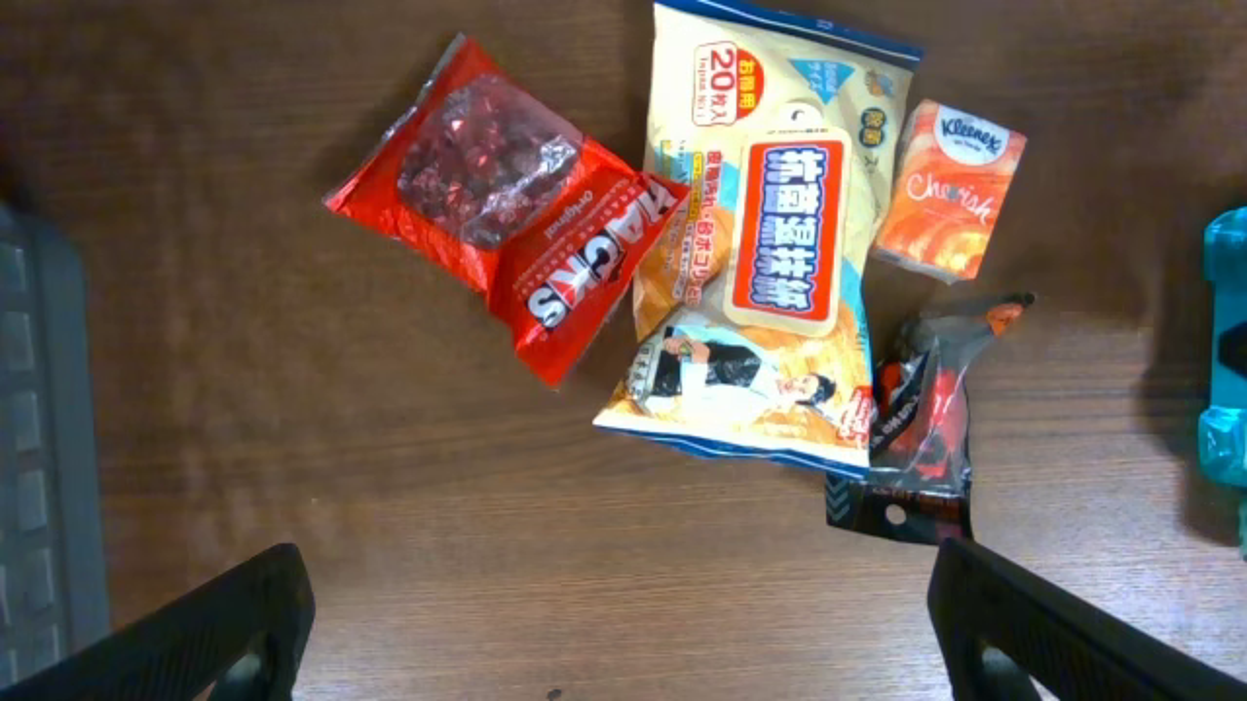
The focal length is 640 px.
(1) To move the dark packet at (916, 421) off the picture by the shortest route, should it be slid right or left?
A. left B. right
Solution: B
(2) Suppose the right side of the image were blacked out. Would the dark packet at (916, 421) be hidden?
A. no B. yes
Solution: B
